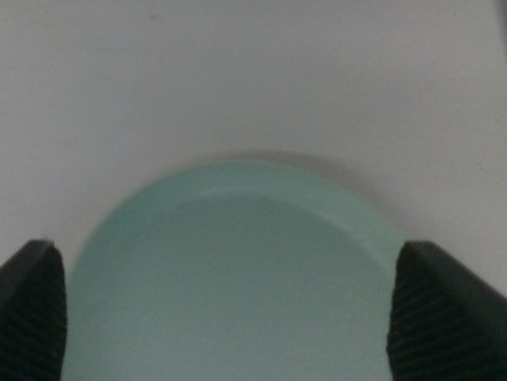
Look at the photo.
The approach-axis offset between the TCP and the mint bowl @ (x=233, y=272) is 21 cm.
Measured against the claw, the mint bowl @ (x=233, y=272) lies right.
